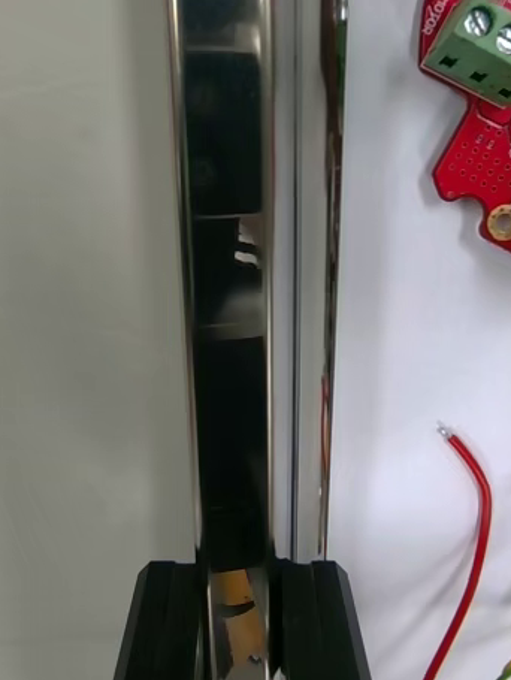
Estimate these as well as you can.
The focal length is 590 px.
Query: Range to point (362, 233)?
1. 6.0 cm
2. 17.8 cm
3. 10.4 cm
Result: 3. 10.4 cm
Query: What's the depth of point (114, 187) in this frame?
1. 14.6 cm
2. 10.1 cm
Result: 2. 10.1 cm
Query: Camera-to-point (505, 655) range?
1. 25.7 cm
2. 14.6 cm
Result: 2. 14.6 cm
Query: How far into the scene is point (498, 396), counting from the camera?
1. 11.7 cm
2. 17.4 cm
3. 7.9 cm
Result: 1. 11.7 cm
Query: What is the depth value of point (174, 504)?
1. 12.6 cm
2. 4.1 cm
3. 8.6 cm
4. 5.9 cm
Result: 1. 12.6 cm
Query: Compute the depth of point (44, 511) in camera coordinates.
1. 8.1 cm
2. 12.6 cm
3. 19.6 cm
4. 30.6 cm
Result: 2. 12.6 cm
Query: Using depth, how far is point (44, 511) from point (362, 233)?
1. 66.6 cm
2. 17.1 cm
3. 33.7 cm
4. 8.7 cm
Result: 4. 8.7 cm
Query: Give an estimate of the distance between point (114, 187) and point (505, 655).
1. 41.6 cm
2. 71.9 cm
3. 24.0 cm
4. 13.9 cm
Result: 4. 13.9 cm
